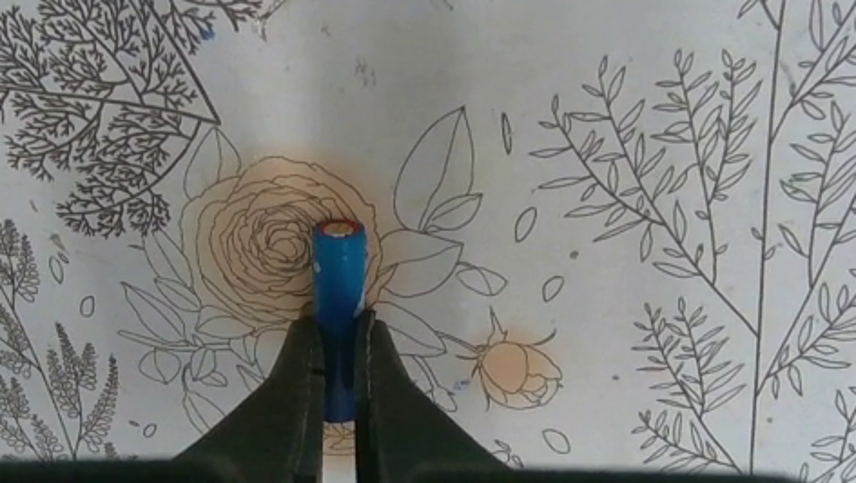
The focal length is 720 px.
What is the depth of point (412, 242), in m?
0.142
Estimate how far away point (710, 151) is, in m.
0.130
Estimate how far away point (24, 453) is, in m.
0.173
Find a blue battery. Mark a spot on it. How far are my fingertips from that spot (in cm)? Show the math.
Where the fingertips would meet: pixel (344, 335), depth ~ 14.9 cm
Blue battery: pixel (340, 240), depth ~ 13.7 cm
Forward = object depth - fingertip depth = 13.7 - 14.9 = -1.2 cm
Right of the fingertips ~ -0.1 cm
Down from the fingertips ~ -2.0 cm
Total distance = sqrt(forward**2 + right**2 + down**2) = sqrt((-1.2)**2 + (-0.1)**2 + (-2.0)**2) = 2.3 cm
